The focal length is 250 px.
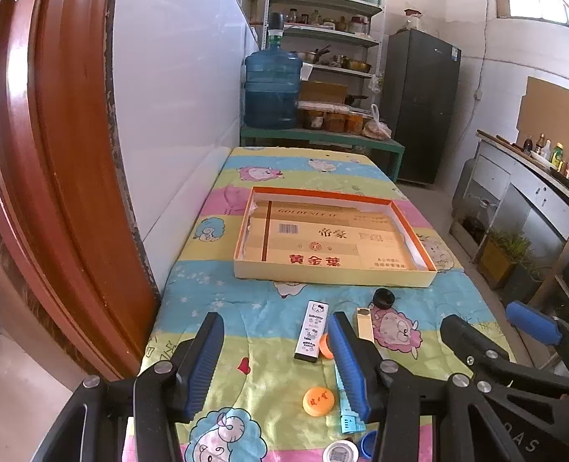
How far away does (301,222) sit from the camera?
44.5 cm

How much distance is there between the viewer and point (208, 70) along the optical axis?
459mm

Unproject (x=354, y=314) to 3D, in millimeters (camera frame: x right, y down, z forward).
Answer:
(87, 101, 290)

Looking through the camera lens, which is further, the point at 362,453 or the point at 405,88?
the point at 405,88

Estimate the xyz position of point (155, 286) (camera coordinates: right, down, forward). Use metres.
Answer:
(-0.169, 0.070, 0.295)

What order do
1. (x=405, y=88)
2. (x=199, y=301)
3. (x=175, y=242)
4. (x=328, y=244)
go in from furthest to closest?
1. (x=405, y=88)
2. (x=328, y=244)
3. (x=175, y=242)
4. (x=199, y=301)

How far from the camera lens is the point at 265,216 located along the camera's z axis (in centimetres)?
45.7

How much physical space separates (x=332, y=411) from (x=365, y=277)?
0.614ft

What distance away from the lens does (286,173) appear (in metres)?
0.671

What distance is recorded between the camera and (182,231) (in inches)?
15.68

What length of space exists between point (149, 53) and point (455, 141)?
259.0cm

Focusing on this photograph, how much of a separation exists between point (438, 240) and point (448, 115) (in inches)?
82.78

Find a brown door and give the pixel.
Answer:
(45,170)

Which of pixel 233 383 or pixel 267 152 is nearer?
pixel 233 383

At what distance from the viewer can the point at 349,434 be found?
0.174 meters

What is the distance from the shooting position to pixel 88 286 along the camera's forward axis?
0.176 meters

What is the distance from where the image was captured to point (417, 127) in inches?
74.82

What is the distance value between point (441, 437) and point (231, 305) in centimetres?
27.9
